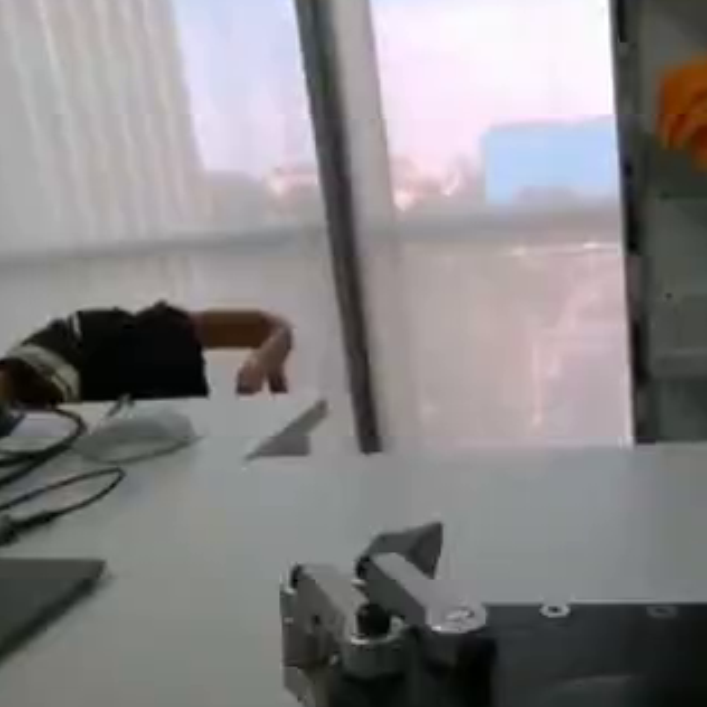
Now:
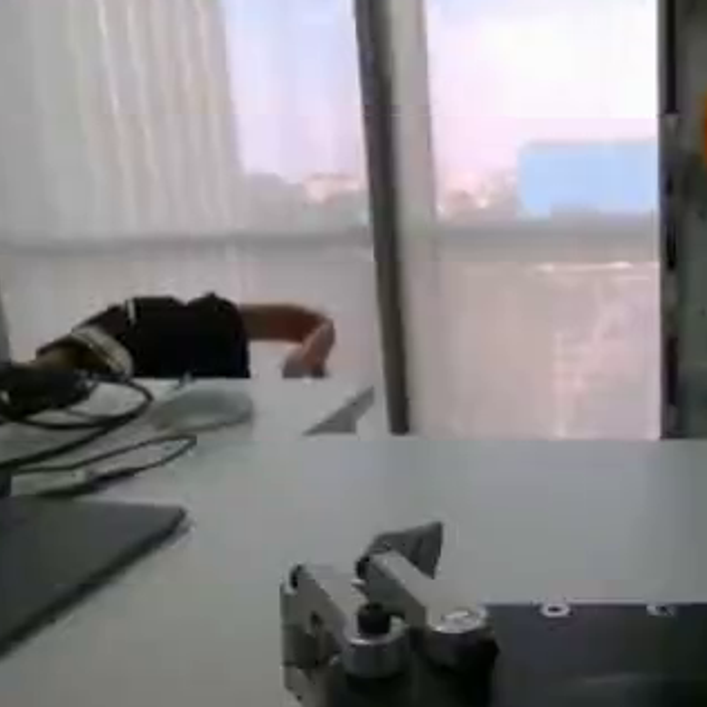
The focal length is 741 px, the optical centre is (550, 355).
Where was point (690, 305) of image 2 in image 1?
[655, 290]
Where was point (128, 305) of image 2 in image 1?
[73, 319]
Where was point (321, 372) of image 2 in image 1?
[278, 379]
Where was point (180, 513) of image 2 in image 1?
[97, 565]
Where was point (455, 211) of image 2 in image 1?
[416, 200]
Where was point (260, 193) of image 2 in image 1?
[209, 195]
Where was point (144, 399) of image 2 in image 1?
[75, 428]
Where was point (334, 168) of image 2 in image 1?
[294, 163]
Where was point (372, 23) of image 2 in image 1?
[315, 12]
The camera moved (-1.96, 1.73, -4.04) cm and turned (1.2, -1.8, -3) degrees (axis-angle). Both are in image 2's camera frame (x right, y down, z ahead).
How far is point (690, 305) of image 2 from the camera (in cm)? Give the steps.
Match in image 1: (655, 290)
Lens distortion: small
With the camera's turn undone = (655, 290) rotated by (-1.2, 1.8, 3) degrees = (682, 312)
Parallax in x = 682 - 690 = -8 px, too small to triangulate
Depth by eye ~ 155.1 cm
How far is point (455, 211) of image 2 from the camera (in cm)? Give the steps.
Match in image 1: (416, 200)
Lens distortion: small
With the camera's turn undone = (416, 200) rotated by (-1.2, 1.8, 3) degrees = (448, 211)
Parallax in x = 448 - 455 = -7 px, too small to triangulate
Depth by eye ~ 185.4 cm
